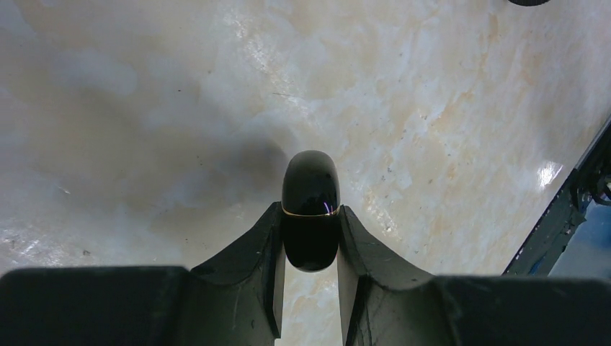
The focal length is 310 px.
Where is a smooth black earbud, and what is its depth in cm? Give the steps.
Location: (310, 185)
Opposite edges: (283, 210), (338, 211)
Size in pixels = sqrt((338 - 283)^2 + (211 - 210)^2) = 55 px
Physical size ≈ 2.0 cm
Depth = focal length * physical size / size in pixels = 310 * 2.0 / 55 = 11.3 cm
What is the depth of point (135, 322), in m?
0.031
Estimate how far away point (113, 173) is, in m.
0.125
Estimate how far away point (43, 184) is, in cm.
11.3
